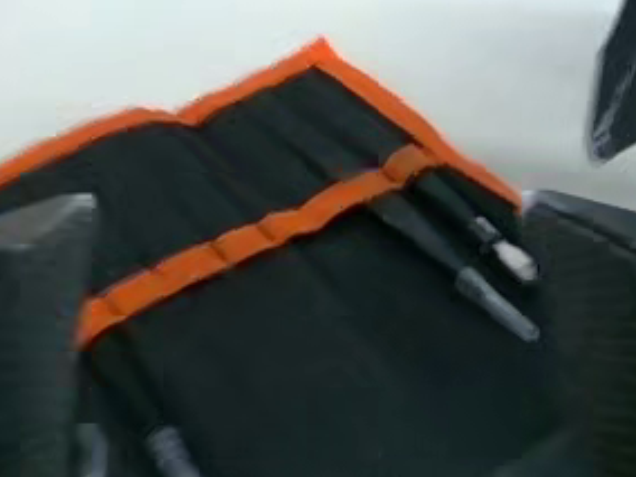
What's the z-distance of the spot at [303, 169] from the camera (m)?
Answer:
about 0.286 m
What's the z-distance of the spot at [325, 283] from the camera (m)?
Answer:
about 0.250 m
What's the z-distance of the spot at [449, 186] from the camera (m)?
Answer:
about 0.279 m
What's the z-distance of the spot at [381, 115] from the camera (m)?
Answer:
about 0.306 m
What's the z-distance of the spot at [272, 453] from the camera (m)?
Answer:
about 0.210 m
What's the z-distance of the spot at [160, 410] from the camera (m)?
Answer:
about 0.217 m
